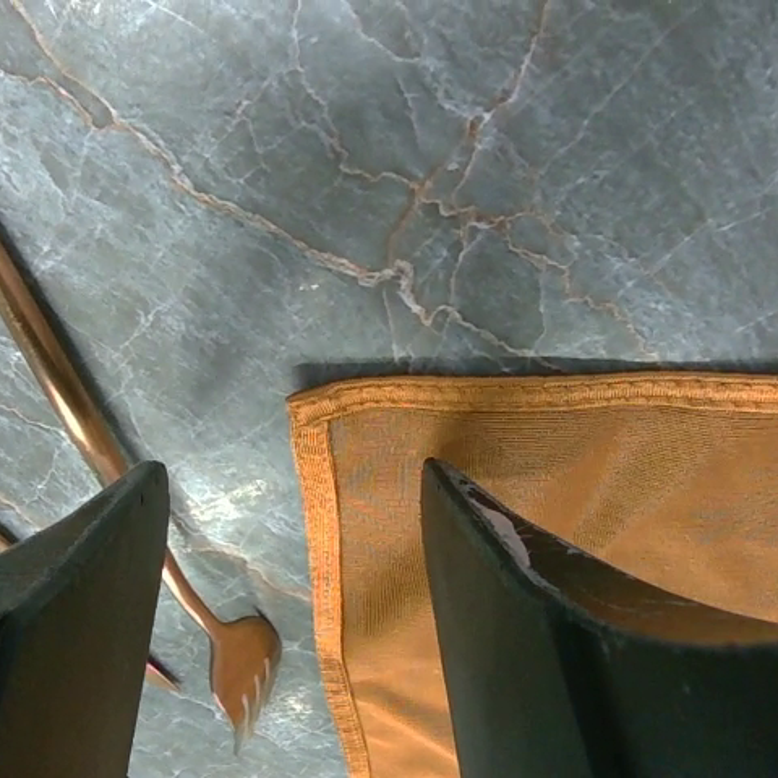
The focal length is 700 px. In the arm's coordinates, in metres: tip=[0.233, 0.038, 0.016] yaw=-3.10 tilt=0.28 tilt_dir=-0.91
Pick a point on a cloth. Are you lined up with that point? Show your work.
Cloth: pixel (772, 493)
Going straight down, the gripper lands at: (296, 453)
Gap right in the picture: about 0.098 m
Gap up in the picture: about 0.002 m
Picture right, in the arm's axes = (cos(yaw), sin(yaw)) = (cos(-3.10), sin(-3.10)) = (-0.999, -0.042)
Picture up, in the arm's axes = (-sin(yaw), cos(yaw)) = (0.042, -0.999)
Move = gap right * picture right + gap up * picture up = 0.098 * (-0.999, -0.042) + 0.002 * (0.042, -0.999) = (-0.098, -0.006) m
New position = tip + move = (0.233, 0.038) + (-0.098, -0.006) = (0.135, 0.032) m
Length of the move = sqrt((-0.098)^2 + (-0.006)^2) = 0.098 m
Lined up (within 0.02 m)? 0.098 >= 0.02, so no
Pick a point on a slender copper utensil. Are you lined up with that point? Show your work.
Slender copper utensil: pixel (243, 639)
Going straight down, the gripper lands at: (296, 453)
Gap right in the picture: about -0.016 m
Gap up in the picture: about -0.071 m
Picture right, in the arm's axes = (cos(yaw), sin(yaw)) = (cos(-3.10), sin(-3.10)) = (-0.999, -0.042)
Picture up, in the arm's axes = (-sin(yaw), cos(yaw)) = (0.042, -0.999)
Move = gap right * picture right + gap up * picture up = -0.016 * (-0.999, -0.042) + (-0.071) * (0.042, -0.999) = (0.013, 0.072) m
New position = tip + move = (0.233, 0.038) + (0.013, 0.072) = (0.246, 0.110) m
Length of the move = sqrt(0.013^2 + 0.072^2) = 0.073 m
Lined up (within 0.02 m)? 0.073 >= 0.02, so no
